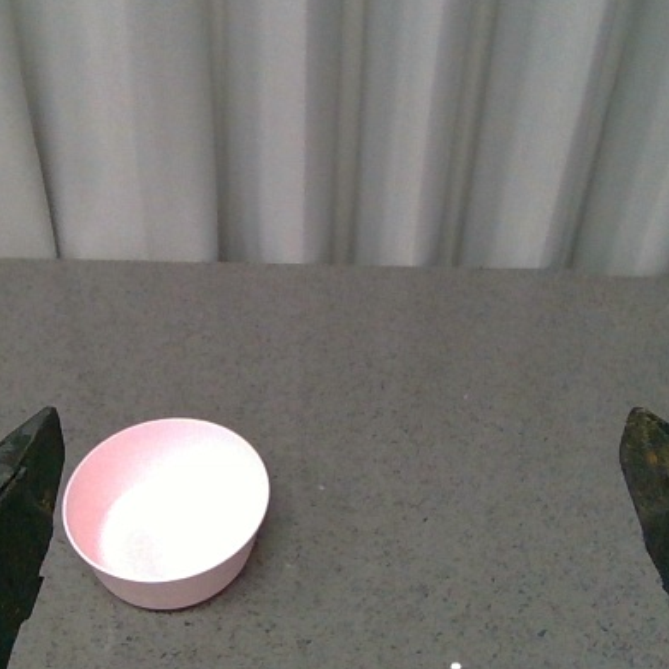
Set the gripper width for the small pale pink bowl at x=166, y=502: how wide is it? Round it.
=> 5 inches
What's the camera's distance to the small pale pink bowl at x=166, y=502? Round it.
=> 18 inches
